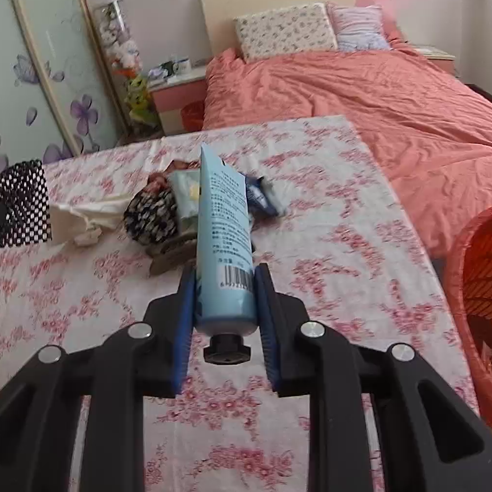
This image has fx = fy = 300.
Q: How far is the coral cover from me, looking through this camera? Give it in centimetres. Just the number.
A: 97.8
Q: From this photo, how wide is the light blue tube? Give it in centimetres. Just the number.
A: 2.1
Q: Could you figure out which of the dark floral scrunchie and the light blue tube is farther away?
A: dark floral scrunchie
